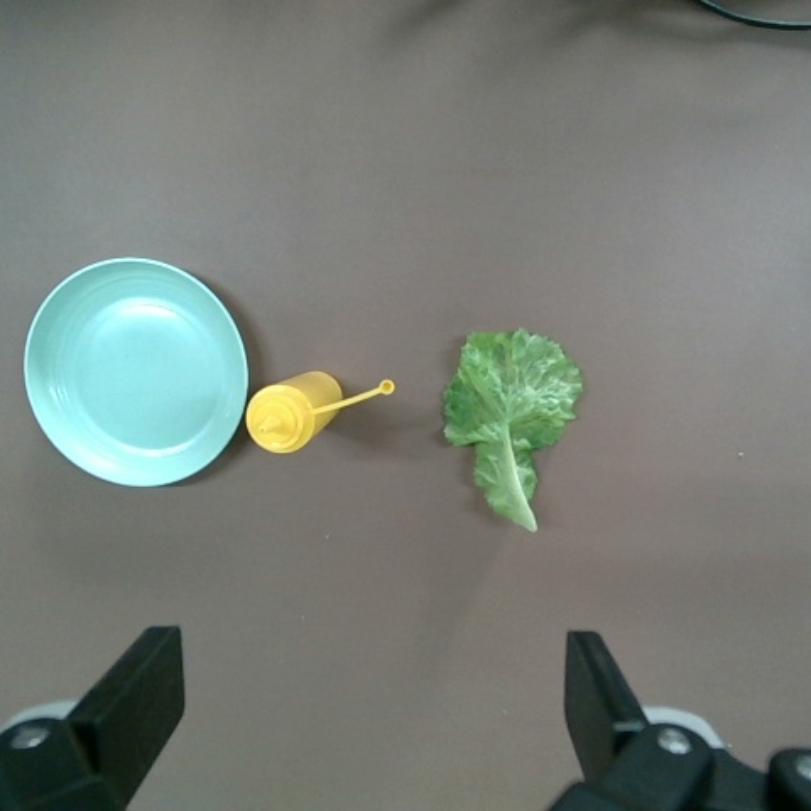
If objects are stored in an array ordered by image column, with index 0 at the left, which gets index 0: the yellow squeeze bottle @ x=293, y=409 or the lettuce?
Answer: The yellow squeeze bottle.
In standard pixel coordinates, does the lettuce have a smaller x-coordinate than the yellow squeeze bottle @ x=293, y=409?
Answer: No.
